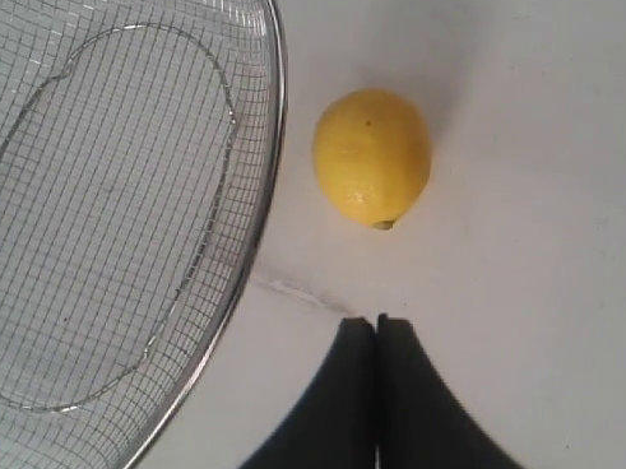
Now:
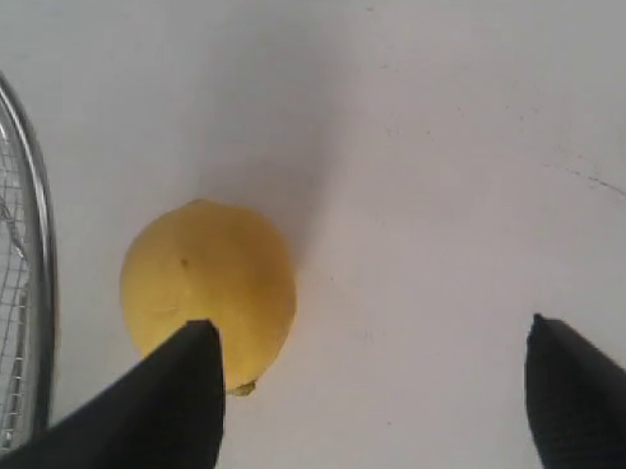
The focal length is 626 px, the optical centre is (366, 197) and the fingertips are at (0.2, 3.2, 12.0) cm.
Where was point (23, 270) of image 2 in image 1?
[232, 124]
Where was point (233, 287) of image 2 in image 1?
[397, 148]
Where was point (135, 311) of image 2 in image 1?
[326, 151]
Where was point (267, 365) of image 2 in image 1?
[405, 211]
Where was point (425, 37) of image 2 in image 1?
[553, 0]
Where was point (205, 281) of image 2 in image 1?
[381, 137]
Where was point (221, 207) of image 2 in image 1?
[392, 96]
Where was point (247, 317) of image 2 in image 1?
[403, 171]
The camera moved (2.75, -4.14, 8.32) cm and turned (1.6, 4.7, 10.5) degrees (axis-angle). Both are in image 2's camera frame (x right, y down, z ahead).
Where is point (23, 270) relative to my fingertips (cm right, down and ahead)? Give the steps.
Same point in image 1: (232, 124)
Lens distortion: small
Corrected for the turn = (232, 124) rotated by (-1.6, -4.7, -10.5) degrees = (168, 171)
Parallax in x = 168 − 23 = 145 px
Pixels from centre = 168 − 366 = -198 px
Depth = (focal length × move right − pixels from centre × move ahead) / parallax = (626 × 2.75 − (-198) × 8.32) / 145 = (1721.5 − (-1647.36)) / 145 = 3368.86 / 145 = 23.2 cm
Right of the camera ≈ -12.5 cm
Down from the camera ≈ 2.7 cm
From the fingertips = (right, down, depth) − fingertips = (-12.5, 2.7, 23.2) − (0.2, 3.2, 12.0) = (-12.7, -0.5, 11.2) cm
Would the fingertips close on that exact spot? no
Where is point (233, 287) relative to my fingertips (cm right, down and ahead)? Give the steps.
Same point in image 1: (397, 148)
Lens distortion: small
Corrected for the turn = (397, 148) rotated by (-1.6, -4.7, -10.5) degrees = (338, 165)
Parallax in y = 165 − 287 = -122 px
Pixels from centre = 165 − 197 = -32 px
Depth = (focal length × move down − pixels from centre × move ahead) / parallax = (626 × (-4.14) − (-32) × 8.32) / (-122) = (-2591.64 − (-266.24)) / (-122) = -2325.4 / (-122) = 19.1 cm
Right of the camera = (x − centre x) × depth / focal length = (233 − 366) × 19.1 / 626 = -4.1 cm
Down from the camera = (y − centre y) × depth / focal length = (287 − 197) × 19.1 / 626 = 2.7 cm
From the fingertips = (right, down, depth) − fingertips = (-4.1, 2.7, 19.1) − (0.2, 3.2, 12.0) = (-4.3, -0.5, 7.1) cm
Would the fingertips close on that exact spot? no
